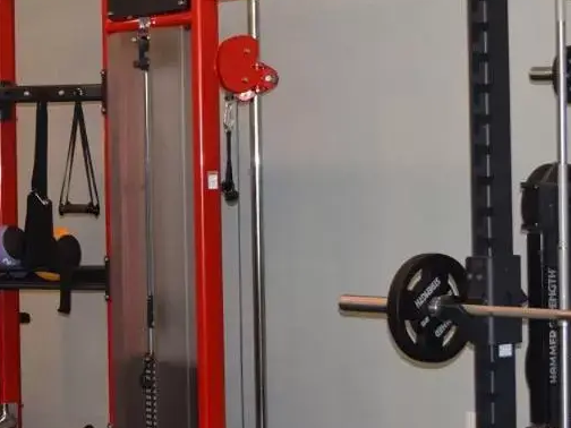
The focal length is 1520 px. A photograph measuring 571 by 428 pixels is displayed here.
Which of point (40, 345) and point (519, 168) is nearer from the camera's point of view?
point (519, 168)

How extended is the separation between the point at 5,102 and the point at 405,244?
1587mm

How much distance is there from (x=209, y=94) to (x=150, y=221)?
51 cm

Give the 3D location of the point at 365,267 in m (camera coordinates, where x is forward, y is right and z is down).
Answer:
(5.52, 0.29, 0.19)

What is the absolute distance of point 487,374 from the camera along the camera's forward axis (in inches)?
139

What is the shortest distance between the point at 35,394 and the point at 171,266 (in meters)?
2.27

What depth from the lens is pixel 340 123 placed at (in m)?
5.61

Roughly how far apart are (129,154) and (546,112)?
1435 millimetres

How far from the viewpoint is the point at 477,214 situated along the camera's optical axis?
140 inches

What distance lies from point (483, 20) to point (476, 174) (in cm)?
36

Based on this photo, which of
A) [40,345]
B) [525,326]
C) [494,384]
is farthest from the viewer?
[40,345]

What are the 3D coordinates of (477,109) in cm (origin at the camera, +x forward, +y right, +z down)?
(355, 45, -24)

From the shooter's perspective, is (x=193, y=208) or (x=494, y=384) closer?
(x=494, y=384)

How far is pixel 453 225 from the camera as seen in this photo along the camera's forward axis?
17.0 feet

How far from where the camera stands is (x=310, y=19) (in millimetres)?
5720

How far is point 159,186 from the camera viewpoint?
5.20m

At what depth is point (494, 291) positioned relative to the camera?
354 cm

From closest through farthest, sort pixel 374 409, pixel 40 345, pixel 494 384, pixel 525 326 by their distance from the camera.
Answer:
pixel 494 384 → pixel 525 326 → pixel 374 409 → pixel 40 345

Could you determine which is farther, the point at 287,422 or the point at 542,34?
the point at 287,422

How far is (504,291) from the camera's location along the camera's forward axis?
3.55 meters

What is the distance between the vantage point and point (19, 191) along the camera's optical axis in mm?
7232

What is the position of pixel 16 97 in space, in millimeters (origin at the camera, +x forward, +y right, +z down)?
(5545, -989, -427)

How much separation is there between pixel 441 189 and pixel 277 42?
1048 millimetres
